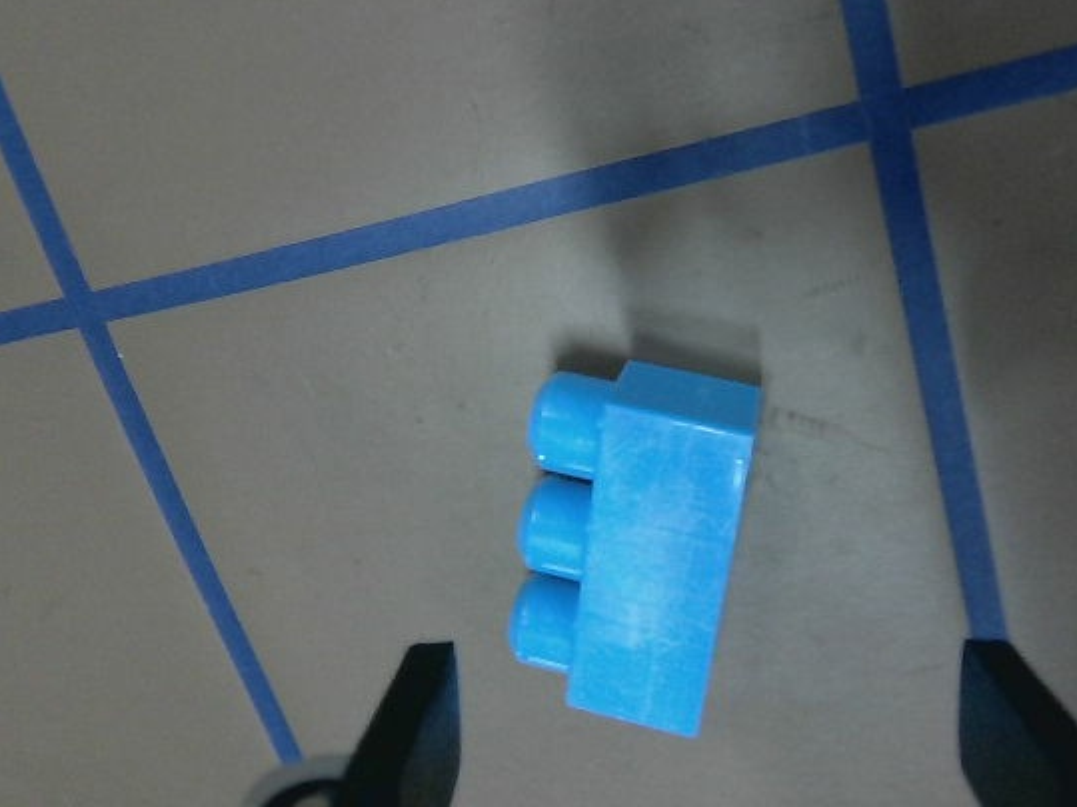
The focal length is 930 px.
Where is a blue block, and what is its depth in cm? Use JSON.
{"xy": [630, 548], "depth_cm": 23.8}
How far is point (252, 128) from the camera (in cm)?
24.9
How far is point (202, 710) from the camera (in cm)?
32.4
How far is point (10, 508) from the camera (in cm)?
30.9
